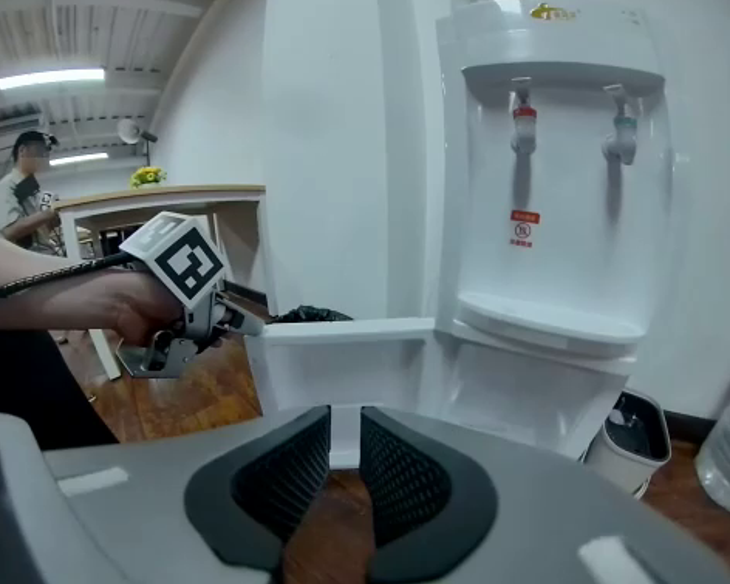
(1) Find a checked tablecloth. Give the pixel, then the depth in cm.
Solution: Checked tablecloth not visible.
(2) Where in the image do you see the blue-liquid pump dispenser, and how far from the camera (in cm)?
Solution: No blue-liquid pump dispenser in this image.
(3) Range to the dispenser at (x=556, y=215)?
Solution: 22.5cm.
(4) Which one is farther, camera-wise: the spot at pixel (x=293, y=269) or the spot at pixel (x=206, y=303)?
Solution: The spot at pixel (x=293, y=269).
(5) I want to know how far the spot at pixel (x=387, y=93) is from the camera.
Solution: 44.1cm.
